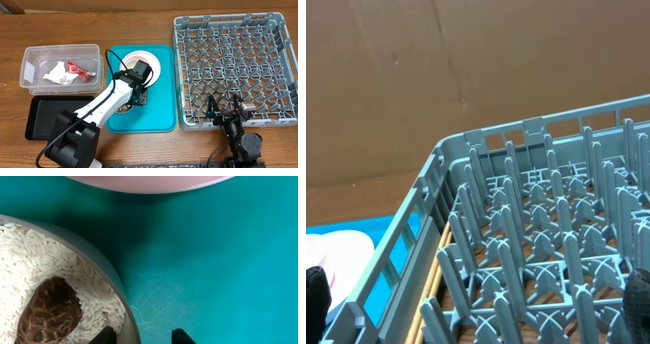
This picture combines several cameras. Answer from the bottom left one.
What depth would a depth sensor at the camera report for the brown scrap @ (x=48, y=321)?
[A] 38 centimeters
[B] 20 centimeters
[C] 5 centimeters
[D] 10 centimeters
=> [D] 10 centimeters
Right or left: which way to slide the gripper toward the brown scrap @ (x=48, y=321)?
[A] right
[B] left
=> [B] left
